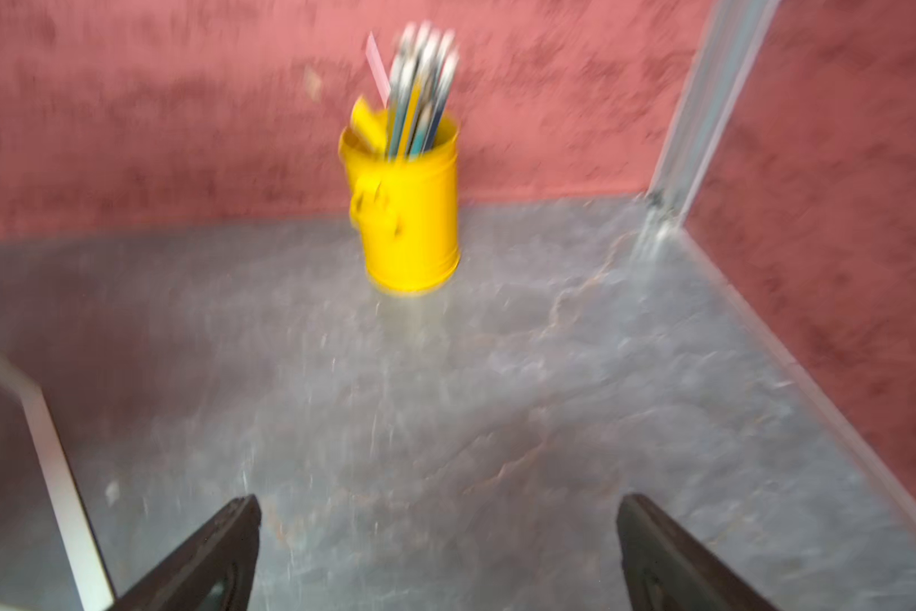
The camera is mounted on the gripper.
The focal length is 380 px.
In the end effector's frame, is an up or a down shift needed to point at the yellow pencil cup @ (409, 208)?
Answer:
up
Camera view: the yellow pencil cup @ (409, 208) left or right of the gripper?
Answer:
left
